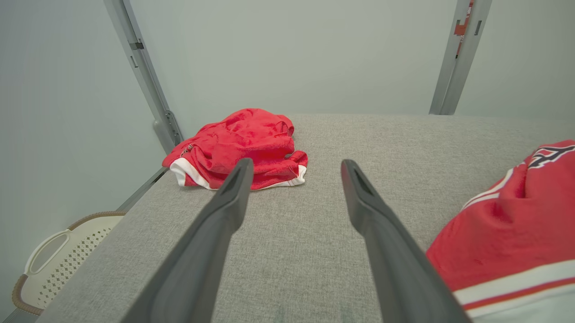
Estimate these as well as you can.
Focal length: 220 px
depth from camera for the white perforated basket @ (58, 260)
18.1 inches.
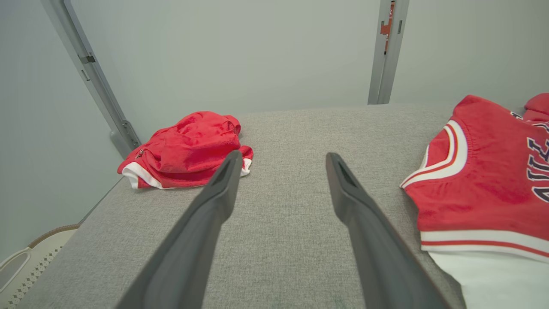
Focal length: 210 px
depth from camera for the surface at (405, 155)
10.9 inches.
